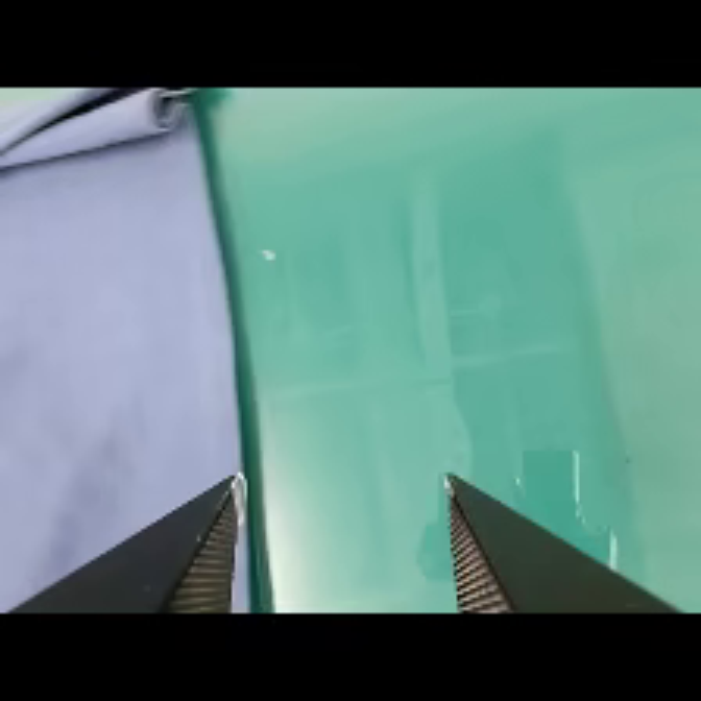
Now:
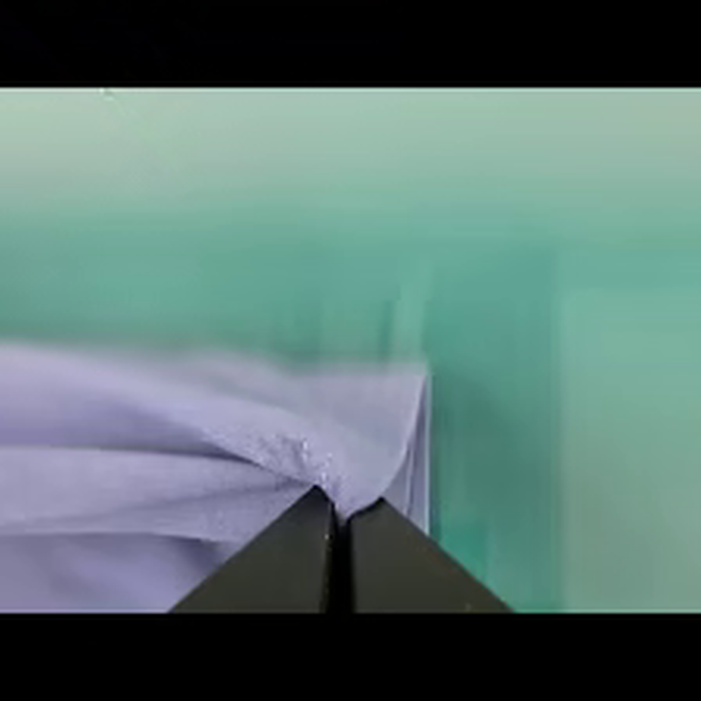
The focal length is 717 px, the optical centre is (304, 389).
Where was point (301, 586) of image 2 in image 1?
on the gripper
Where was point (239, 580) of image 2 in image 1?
on the gripper
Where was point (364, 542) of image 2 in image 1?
on the gripper
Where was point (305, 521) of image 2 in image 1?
on the gripper
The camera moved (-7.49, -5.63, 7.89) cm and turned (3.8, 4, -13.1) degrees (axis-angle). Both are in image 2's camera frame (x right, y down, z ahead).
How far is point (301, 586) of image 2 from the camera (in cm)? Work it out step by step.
In image 1: it moves with the camera, so can't triangulate
Estimated depth ≈ 11.1 cm
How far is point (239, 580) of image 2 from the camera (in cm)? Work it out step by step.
In image 1: it moves with the camera, so can't triangulate
Estimated depth ≈ 11.2 cm
